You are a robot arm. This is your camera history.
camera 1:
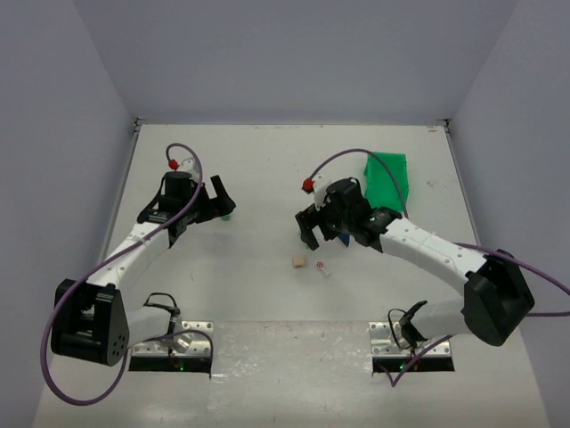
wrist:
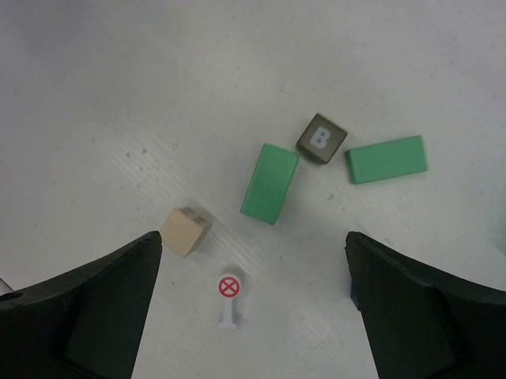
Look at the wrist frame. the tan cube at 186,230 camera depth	0.249m
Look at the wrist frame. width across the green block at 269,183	0.029m
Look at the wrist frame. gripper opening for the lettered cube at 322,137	0.028m
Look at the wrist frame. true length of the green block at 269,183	0.058m
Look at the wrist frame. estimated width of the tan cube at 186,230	0.032m
